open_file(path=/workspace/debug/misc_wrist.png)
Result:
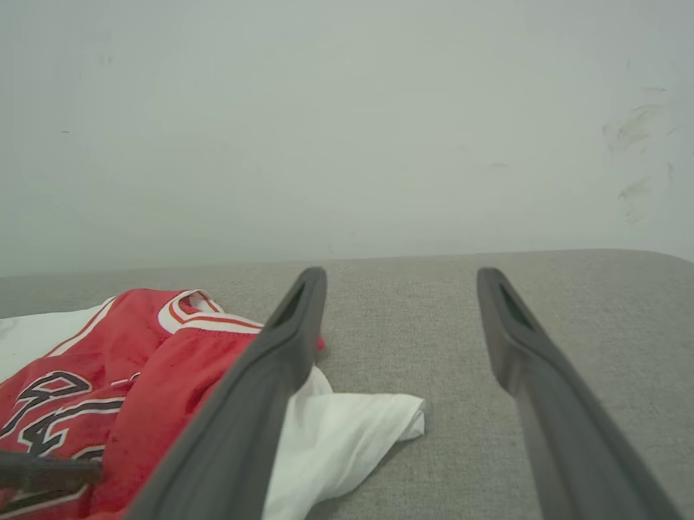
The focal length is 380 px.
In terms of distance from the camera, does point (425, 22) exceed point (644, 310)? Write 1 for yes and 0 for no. 1
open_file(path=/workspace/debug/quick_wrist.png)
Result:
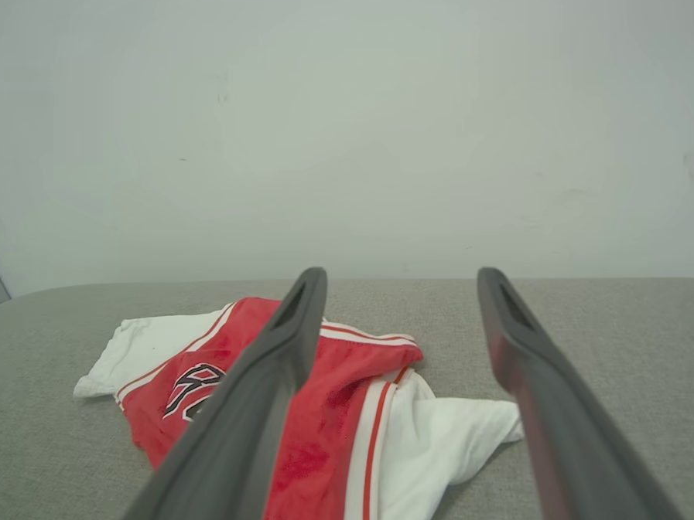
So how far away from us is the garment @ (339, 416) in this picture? Approximately 23.8 cm.
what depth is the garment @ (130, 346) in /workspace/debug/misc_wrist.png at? Approximately 29.4 cm.
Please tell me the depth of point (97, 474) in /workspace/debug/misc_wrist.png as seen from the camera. Approximately 19.5 cm.
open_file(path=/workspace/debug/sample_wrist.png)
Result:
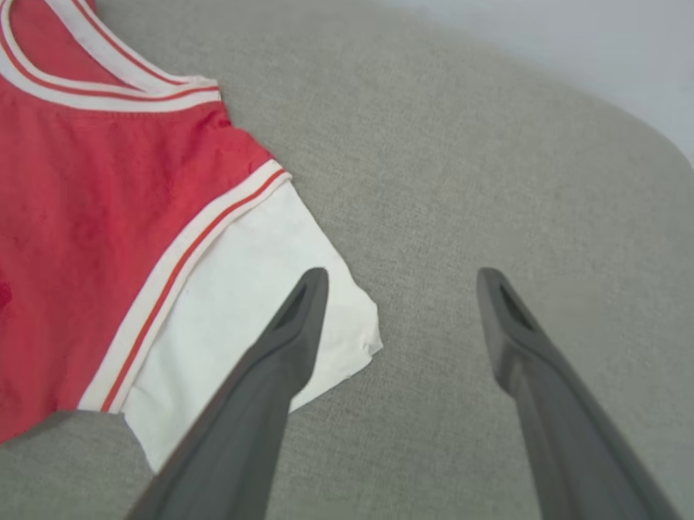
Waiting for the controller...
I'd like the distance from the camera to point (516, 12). Approximately 43.6 cm.
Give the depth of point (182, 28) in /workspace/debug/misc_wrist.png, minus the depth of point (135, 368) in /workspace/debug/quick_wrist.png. 15.2 cm.
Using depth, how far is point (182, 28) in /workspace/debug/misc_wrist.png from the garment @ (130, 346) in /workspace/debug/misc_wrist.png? Approximately 44.9 cm.
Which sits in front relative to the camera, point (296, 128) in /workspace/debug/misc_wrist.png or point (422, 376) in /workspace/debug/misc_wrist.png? Point (422, 376) in /workspace/debug/misc_wrist.png.
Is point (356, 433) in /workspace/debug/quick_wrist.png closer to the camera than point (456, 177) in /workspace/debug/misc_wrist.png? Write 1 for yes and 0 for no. 1
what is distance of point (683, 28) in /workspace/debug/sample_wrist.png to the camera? Approximately 36.8 cm.
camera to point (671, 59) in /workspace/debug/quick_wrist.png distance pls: Approximately 43.8 cm.
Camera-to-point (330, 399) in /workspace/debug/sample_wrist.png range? Approximately 21.7 cm.
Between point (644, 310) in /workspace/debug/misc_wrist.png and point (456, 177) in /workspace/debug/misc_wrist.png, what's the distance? Approximately 32.6 cm.
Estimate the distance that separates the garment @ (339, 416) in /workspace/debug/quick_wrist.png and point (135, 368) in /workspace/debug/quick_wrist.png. Approximately 23.8 cm.
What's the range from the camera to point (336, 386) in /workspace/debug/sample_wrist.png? Approximately 21.9 cm.
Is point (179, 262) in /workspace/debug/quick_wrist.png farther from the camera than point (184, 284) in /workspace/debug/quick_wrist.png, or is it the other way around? Point (179, 262) in /workspace/debug/quick_wrist.png.
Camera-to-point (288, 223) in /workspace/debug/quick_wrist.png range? Approximately 70.2 cm.
